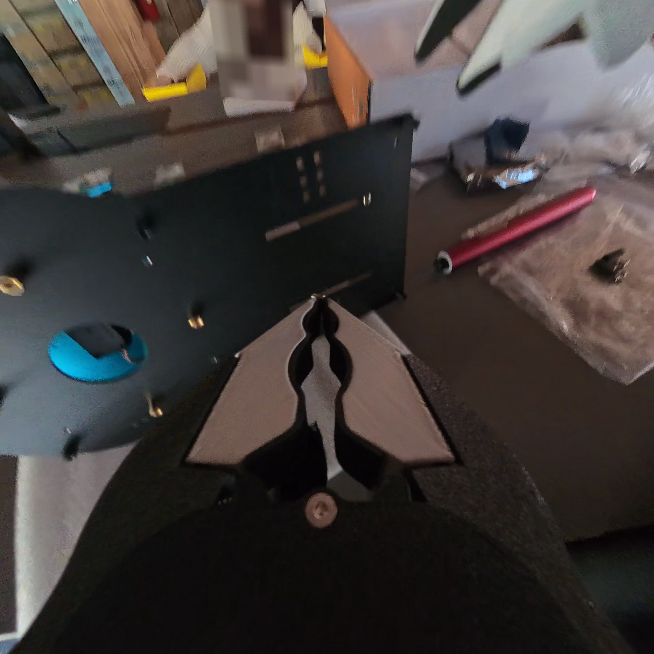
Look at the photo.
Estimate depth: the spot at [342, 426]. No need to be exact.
7 centimeters
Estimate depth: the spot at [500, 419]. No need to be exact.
19 centimeters
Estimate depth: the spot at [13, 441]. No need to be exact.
15 centimeters
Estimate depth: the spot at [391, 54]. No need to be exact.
35 centimeters
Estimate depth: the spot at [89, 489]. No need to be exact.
18 centimeters
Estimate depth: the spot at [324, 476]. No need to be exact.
18 centimeters
